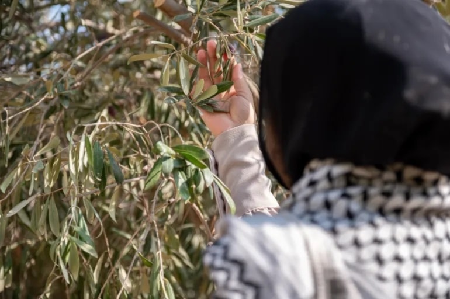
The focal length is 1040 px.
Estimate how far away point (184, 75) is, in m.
1.898
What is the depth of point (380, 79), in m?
1.250
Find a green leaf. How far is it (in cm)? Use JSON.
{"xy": [54, 217], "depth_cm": 194.1}
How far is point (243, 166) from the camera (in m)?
1.656
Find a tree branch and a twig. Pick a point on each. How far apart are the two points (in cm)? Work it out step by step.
Tree branch: at (162, 27), depth ≈ 228.6 cm
Twig: at (113, 51), depth ≈ 243.6 cm
Gap in the image plane ≈ 13.2 cm
Depth gap = 243.6 - 228.6 = 15.0 cm
Straight-line distance = sqrt(gap in the image plane^2 + depth gap^2) = sqrt(13.2^2 + 15.0^2) = 20.0 cm
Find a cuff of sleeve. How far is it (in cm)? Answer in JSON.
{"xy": [232, 138], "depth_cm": 167.9}
